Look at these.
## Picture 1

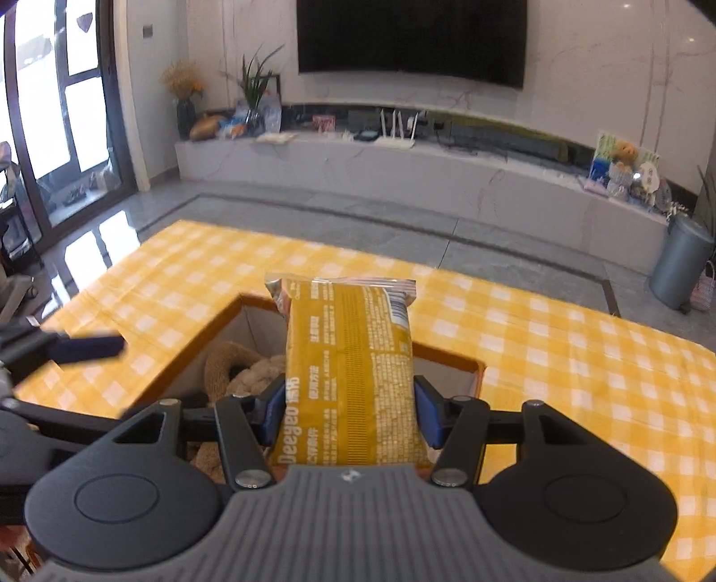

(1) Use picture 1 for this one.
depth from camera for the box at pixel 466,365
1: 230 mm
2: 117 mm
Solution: 1
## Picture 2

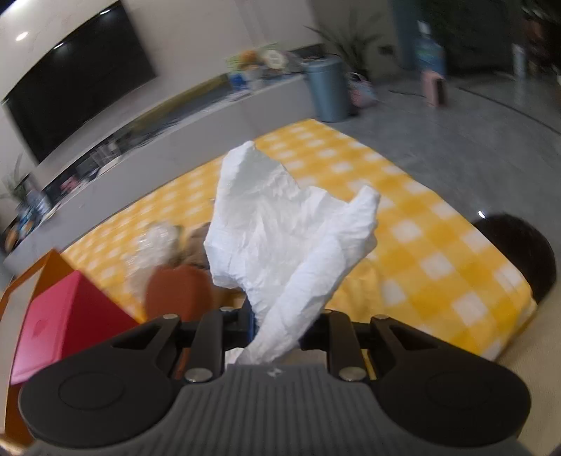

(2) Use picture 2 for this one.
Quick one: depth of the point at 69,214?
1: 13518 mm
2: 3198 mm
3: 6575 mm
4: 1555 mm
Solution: 4
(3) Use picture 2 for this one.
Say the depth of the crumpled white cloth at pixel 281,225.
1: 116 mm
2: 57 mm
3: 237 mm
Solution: 1
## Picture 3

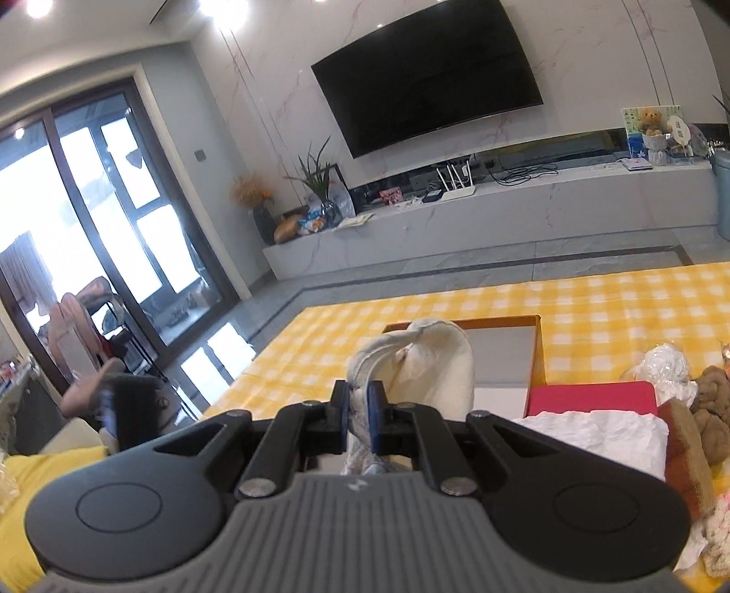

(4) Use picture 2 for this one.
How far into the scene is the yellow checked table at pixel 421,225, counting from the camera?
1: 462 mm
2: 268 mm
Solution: 2
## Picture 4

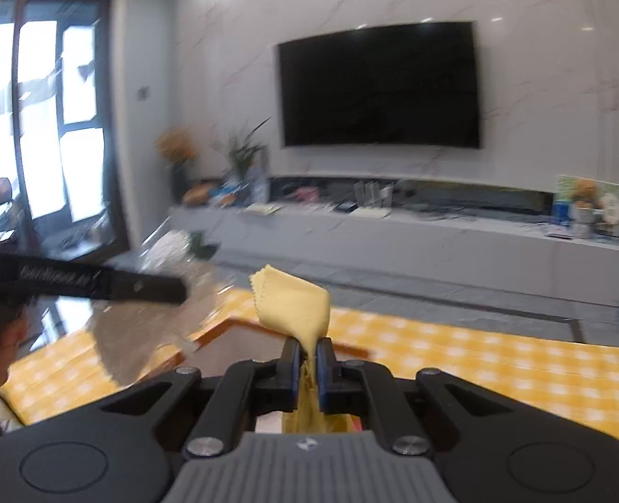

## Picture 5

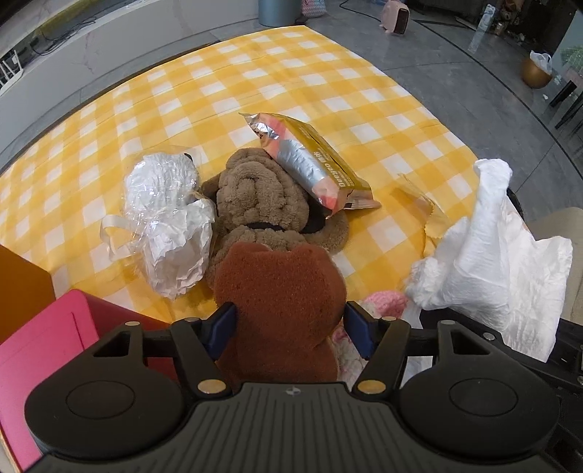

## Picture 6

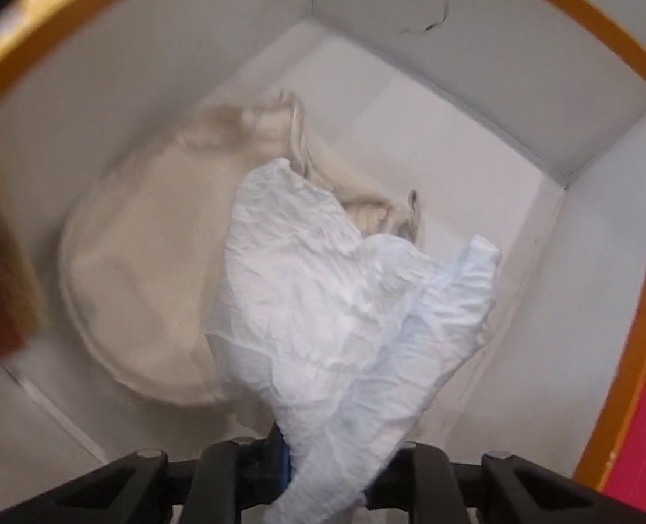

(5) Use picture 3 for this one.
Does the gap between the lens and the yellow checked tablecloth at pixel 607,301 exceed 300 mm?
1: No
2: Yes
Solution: 2
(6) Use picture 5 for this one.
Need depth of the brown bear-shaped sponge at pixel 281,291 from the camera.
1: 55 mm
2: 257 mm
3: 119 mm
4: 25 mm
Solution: 3
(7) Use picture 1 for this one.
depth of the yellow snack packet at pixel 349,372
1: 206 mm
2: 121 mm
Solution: 2
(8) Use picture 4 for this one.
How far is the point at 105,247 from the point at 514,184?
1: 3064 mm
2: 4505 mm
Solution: 1
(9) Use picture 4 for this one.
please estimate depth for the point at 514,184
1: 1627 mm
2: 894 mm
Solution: 1
